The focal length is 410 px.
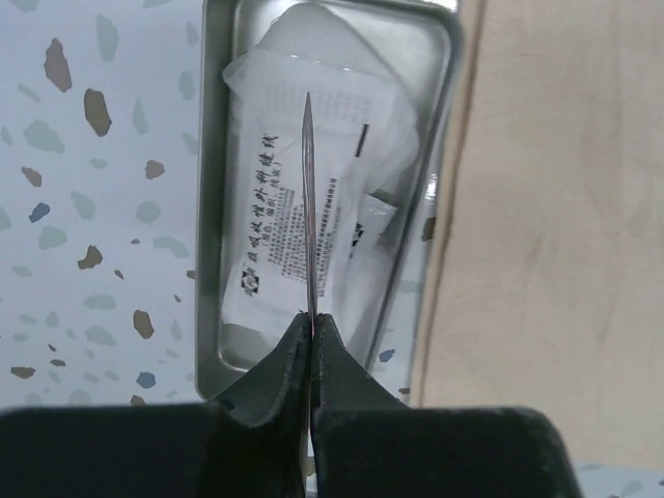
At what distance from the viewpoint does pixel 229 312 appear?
0.203 meters

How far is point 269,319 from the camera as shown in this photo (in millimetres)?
198

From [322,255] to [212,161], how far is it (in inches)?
2.39

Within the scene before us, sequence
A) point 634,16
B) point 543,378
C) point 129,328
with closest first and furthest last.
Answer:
point 634,16 → point 543,378 → point 129,328

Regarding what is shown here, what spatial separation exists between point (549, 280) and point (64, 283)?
10.19 inches

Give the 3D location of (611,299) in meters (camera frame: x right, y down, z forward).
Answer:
(0.127, 0.022, 0.186)

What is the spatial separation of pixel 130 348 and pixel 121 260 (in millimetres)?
62

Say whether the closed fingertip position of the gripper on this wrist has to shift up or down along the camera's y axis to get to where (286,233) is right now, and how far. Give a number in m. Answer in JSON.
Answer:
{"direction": "up", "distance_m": 0.032}

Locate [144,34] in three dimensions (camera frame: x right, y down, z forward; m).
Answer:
(-0.080, -0.090, 0.165)

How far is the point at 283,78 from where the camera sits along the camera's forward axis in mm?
152

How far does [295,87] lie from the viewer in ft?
0.500

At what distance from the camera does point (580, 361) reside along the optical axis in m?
0.204

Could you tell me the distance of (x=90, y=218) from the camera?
20.8cm

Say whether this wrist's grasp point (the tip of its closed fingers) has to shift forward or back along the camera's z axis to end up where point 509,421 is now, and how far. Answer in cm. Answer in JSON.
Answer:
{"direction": "back", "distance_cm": 11.6}

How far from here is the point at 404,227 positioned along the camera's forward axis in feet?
0.608

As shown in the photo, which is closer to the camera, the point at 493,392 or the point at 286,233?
the point at 286,233

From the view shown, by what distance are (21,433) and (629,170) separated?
0.197 metres

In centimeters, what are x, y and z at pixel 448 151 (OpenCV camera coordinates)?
(4.5, -4.1, 16.4)

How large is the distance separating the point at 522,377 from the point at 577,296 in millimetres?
54

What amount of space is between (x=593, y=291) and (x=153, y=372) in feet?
0.828

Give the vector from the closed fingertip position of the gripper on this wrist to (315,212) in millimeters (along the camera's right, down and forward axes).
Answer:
(-1, -41, 21)

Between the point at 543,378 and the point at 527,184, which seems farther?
the point at 543,378

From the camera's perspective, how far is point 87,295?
23.2 centimetres

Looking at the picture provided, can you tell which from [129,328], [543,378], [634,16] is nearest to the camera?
[634,16]

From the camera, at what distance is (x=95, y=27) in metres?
0.166

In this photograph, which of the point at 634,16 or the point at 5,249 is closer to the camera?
the point at 634,16

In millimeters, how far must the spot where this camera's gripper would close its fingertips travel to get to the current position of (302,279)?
38
